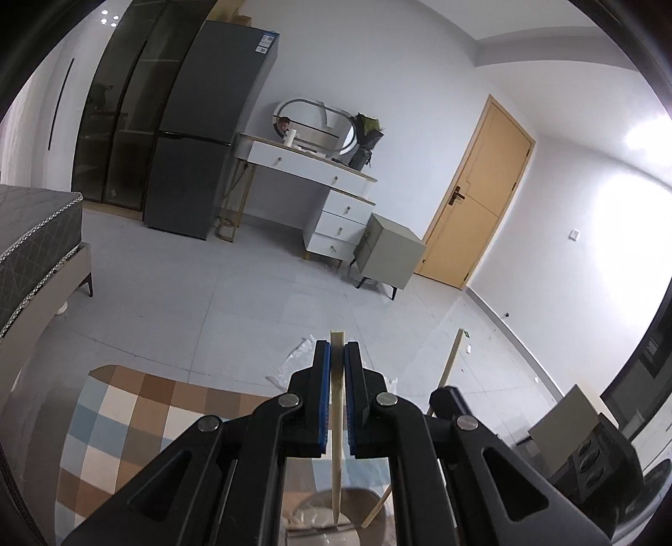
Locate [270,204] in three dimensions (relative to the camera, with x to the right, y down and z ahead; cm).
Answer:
(-52.6, -66.5, 198.5)

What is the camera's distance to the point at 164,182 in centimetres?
121.2

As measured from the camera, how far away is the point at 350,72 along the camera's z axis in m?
1.459

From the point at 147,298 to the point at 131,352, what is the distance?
0.315 meters

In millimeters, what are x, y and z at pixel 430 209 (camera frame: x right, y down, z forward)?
(898, -720, 2249)

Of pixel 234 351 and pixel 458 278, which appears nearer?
pixel 234 351

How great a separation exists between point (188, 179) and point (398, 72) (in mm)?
1758

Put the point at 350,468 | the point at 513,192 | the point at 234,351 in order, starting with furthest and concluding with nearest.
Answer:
1. the point at 513,192
2. the point at 234,351
3. the point at 350,468

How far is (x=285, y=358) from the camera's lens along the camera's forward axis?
1.001 m

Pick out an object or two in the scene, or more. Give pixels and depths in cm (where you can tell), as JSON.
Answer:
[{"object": "door", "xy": [479, 197], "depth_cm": 228.2}, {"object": "round container", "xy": [369, 504], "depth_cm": 19.1}, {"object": "grey tiled floor", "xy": [252, 294], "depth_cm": 127.2}, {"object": "bed", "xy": [33, 235]}, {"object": "flat pale wooden utensil", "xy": [337, 424]}, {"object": "checkered rug", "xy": [138, 420], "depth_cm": 27.6}]

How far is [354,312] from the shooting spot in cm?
151.7

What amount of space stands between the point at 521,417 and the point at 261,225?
238.5 centimetres

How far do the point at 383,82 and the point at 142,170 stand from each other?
186.3 centimetres

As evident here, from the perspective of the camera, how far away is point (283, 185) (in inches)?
75.50

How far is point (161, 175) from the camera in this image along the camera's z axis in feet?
3.879

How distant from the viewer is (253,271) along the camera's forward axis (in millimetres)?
1461

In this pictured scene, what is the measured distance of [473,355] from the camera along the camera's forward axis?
5.314 ft

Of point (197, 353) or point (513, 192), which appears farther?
point (513, 192)
